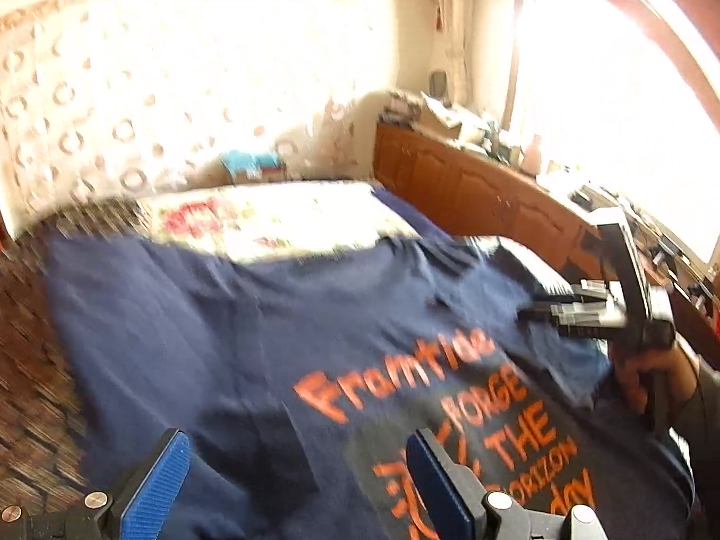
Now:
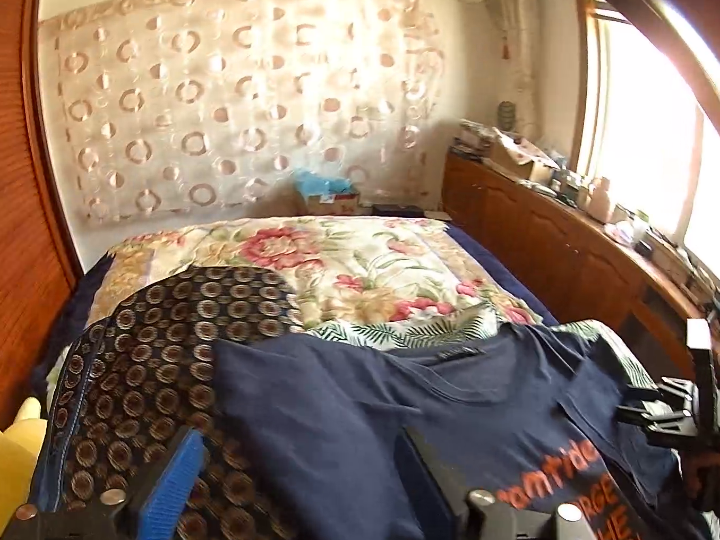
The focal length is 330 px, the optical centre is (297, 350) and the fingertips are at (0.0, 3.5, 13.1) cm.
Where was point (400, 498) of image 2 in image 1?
[226, 378]
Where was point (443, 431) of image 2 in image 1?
[288, 322]
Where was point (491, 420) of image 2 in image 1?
[351, 313]
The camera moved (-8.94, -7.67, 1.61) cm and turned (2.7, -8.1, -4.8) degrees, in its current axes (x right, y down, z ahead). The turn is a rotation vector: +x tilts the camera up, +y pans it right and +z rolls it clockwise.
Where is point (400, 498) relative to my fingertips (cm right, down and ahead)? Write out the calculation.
Same point in image 1: (226, 378)
Lens distortion: too large to triangulate
Depth by eye ≈ 20.4 cm
Right of the camera ≈ 7.2 cm
Down from the camera ≈ 10.3 cm
Offset = (right, down, depth) - fingertips = (7.2, 10.3, 20.4) - (0.0, 3.5, 13.1) = (7.2, 6.8, 7.3) cm
Between the fingers? no
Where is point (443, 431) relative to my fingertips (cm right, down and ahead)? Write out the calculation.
Same point in image 1: (288, 322)
Lens distortion: too large to triangulate
Depth by eye ≈ 24.6 cm
Right of the camera ≈ 12.0 cm
Down from the camera ≈ 6.6 cm
Offset = (right, down, depth) - fingertips = (12.0, 6.6, 24.6) - (0.0, 3.5, 13.1) = (12.0, 3.1, 11.5) cm
Between the fingers? no
